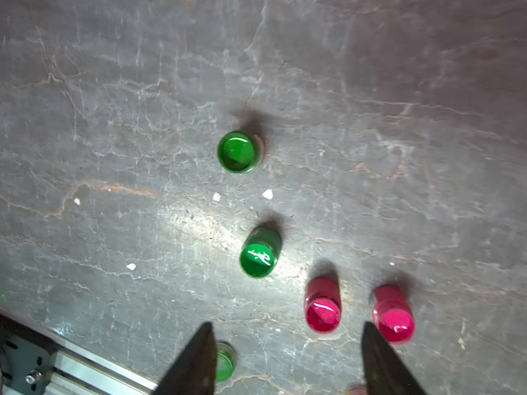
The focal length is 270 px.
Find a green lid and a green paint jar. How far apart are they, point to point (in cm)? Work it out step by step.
Green lid: at (240, 148), depth ≈ 21.0 cm
Green paint jar: at (261, 249), depth ≈ 22.1 cm
Difference in the image plane ≈ 7.8 cm
Depth difference = 22.1 − 21.0 = 1.1 cm
Total distance = √(difference in the image plane² + depth difference²) = √(7.8² + 1.1²) = 7.9 cm
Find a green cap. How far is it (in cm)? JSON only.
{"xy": [226, 355], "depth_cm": 27.2}
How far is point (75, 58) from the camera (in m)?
0.242
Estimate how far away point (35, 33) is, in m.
0.242
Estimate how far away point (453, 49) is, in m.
0.207
